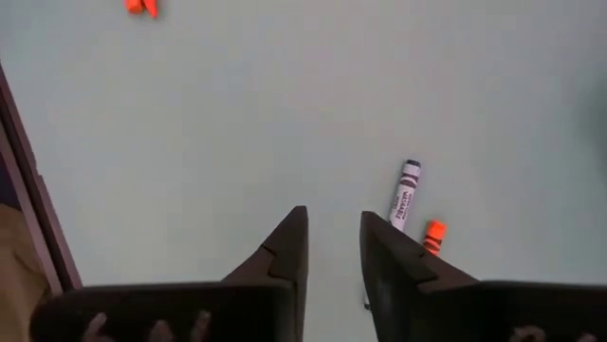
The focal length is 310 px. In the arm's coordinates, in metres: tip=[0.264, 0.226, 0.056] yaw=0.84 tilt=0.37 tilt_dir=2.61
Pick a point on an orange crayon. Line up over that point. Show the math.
Orange crayon: at (437, 227)
Going straight down, the gripper lands at: (336, 211)
Gap right in the image ≈ 0.049 m
Gap up in the image ≈ -0.008 m
Image right, in the arm's axes = (cos(yaw), sin(yaw)) = (cos(0.84), sin(0.84)) = (0.667, 0.745)
Image up, in the arm's axes = (-sin(yaw), cos(yaw)) = (-0.745, 0.667)
Move = gap right × image right + gap up × image up = 0.049 × (0.667, 0.745) + (-0.008) × (-0.745, 0.667) = (0.039, 0.031) m
Goal = tip + move = (0.264, 0.226) + (0.039, 0.031) = (0.303, 0.257) m
Length of the move = √(0.039² + 0.031²) = 0.050 m
Lined up before the move (within 0.02 m)? 0.050 ≥ 0.02, so no
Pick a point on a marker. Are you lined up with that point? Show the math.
Marker: at (412, 169)
Going straight down, the gripper lands at: (336, 211)
Gap right in the image ≈ 0.036 m
Gap up in the image ≈ 0.020 m
Image right, in the arm's axes = (cos(yaw), sin(yaw)) = (cos(0.84), sin(0.84)) = (0.667, 0.745)
Image up, in the arm's axes = (-sin(yaw), cos(yaw)) = (-0.745, 0.667)
Move = gap right × image right + gap up × image up = 0.036 × (0.667, 0.745) + 0.020 × (-0.745, 0.667) = (0.009, 0.040) m
Goal = tip + move = (0.264, 0.226) + (0.009, 0.040) = (0.273, 0.266) m
Length of the move = √(0.009² + 0.040²) = 0.041 m
Lined up (within 0.02 m)? 0.041 ≥ 0.02, so no
